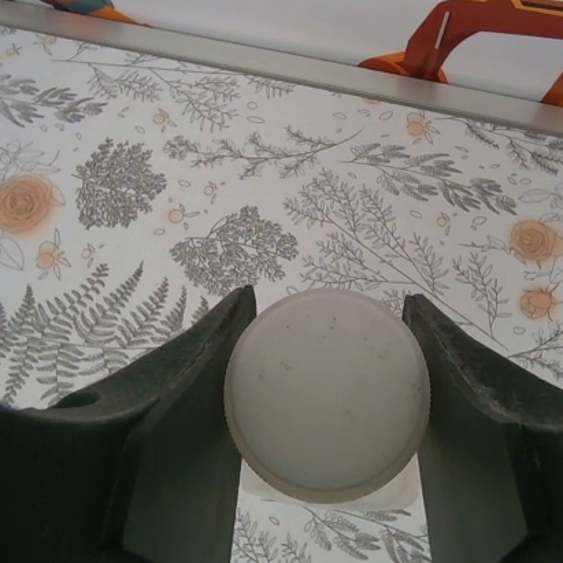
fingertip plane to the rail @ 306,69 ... 10.1 inches.
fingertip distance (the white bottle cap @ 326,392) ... 1.9 inches.
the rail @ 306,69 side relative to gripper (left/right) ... Left.
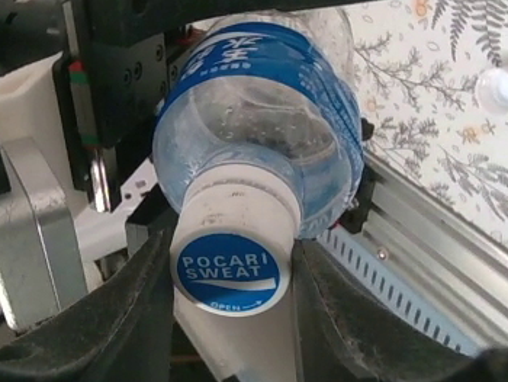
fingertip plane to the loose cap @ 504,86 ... 7.5 inches.
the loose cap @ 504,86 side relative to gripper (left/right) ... Right.
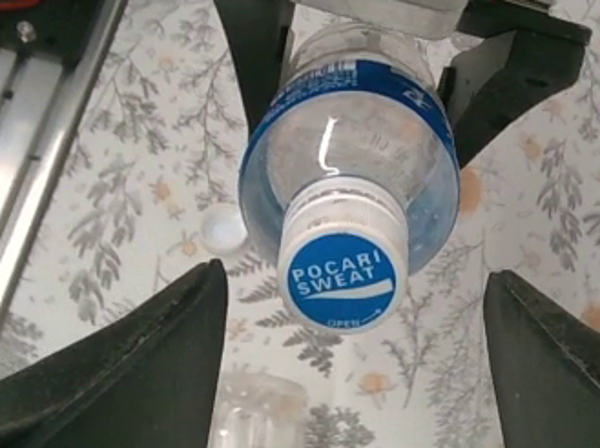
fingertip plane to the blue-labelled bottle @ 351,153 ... 1.7 inches.
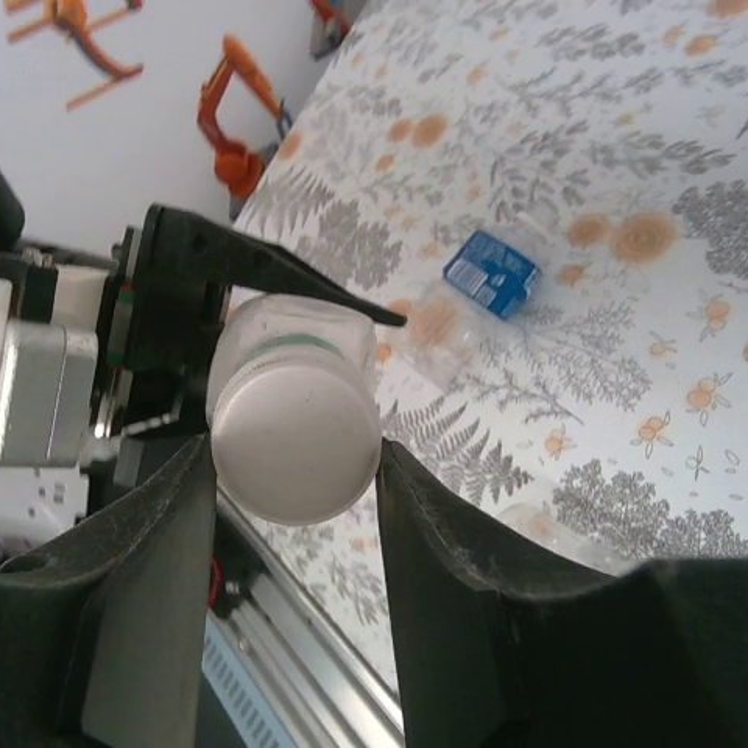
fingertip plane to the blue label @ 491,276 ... 10.4 inches.
